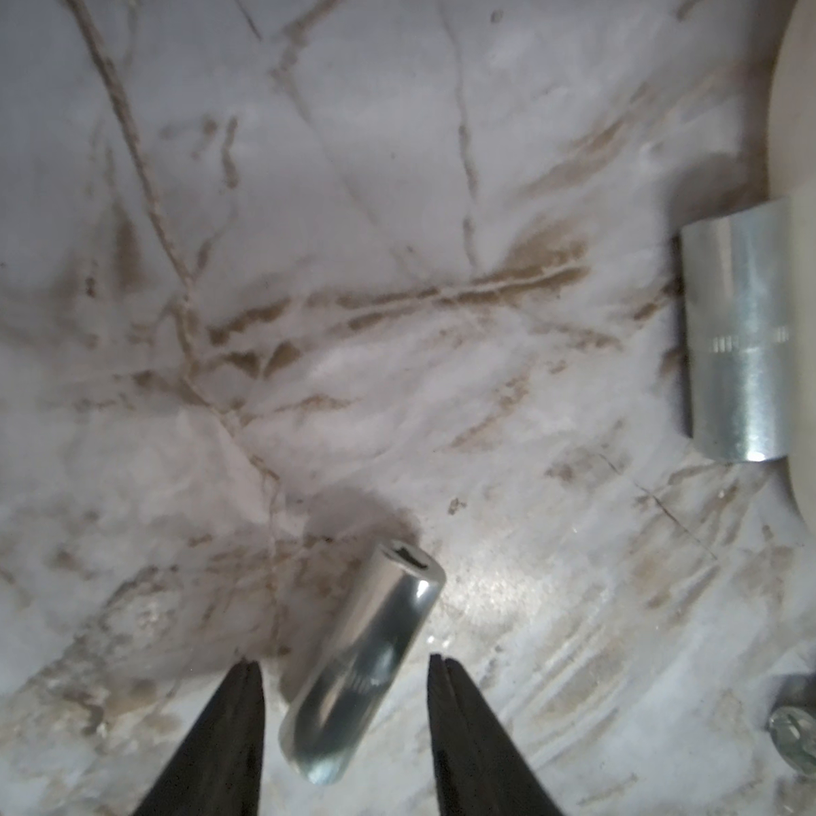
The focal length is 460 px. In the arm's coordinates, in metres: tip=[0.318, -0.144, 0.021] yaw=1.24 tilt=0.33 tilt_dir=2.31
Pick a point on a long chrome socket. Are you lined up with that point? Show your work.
Long chrome socket: pixel (359, 656)
Going straight down, the gripper lands at: (349, 683)
Offset right in the image ≈ 0.002 m
Offset up in the image ≈ 0.006 m
Image right, in the arm's axes = (cos(yaw), sin(yaw)) = (cos(1.24), sin(1.24)) = (0.325, 0.946)
Image up, in the arm's axes = (-sin(yaw), cos(yaw)) = (-0.946, 0.325)
Move = offset right * image right + offset up * image up = 0.002 * (0.325, 0.946) + 0.006 * (-0.946, 0.325) = (-0.005, 0.004) m
Goal = tip + move = (0.318, -0.144) + (-0.005, 0.004) = (0.313, -0.140) m
Distance to move = sqrt((-0.005)^2 + 0.004^2) = 0.006 m
Lined up (within 0.02 m)? 0.006 < 0.02, so yes
